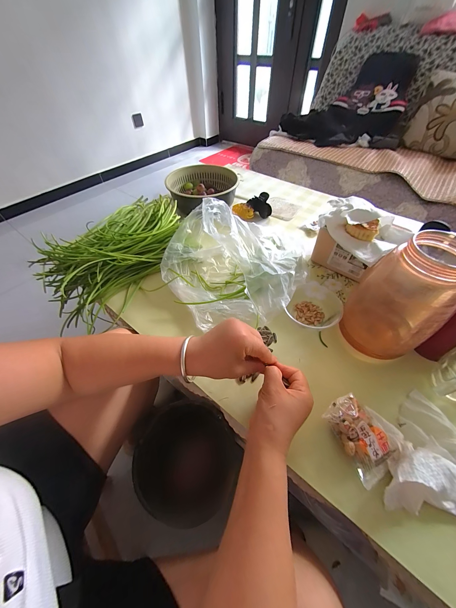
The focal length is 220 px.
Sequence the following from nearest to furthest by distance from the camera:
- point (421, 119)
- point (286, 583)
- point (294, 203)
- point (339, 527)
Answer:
point (286, 583)
point (339, 527)
point (294, 203)
point (421, 119)

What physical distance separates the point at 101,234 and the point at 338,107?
1652mm

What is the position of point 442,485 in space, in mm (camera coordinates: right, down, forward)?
(252, 214, 261)

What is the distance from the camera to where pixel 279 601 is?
196 millimetres

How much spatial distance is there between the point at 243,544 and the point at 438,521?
24.7cm

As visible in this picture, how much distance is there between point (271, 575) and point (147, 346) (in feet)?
0.865

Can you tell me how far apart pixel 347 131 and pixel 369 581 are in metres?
2.206

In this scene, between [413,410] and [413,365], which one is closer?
[413,410]

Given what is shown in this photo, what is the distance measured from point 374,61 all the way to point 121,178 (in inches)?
83.42

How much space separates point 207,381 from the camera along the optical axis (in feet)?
1.239

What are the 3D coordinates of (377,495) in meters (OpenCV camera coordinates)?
(0.187, 0.239, 0.278)

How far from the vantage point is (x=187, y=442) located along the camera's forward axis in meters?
0.590

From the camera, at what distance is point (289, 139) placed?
1.377 meters

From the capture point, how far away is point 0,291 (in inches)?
48.15

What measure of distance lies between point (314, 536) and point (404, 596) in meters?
0.207

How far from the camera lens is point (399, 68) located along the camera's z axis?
4.236 ft

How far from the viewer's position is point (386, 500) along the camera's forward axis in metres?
0.276

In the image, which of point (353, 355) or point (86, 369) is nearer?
point (86, 369)

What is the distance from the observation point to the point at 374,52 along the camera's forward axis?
138.4 cm

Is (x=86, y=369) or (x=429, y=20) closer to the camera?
(x=86, y=369)

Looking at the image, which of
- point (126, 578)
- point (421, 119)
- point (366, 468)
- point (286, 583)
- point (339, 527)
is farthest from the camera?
point (421, 119)

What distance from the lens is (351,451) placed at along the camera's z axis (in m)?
0.296

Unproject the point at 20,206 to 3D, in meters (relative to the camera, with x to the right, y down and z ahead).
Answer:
(-1.611, -0.753, 1.725)
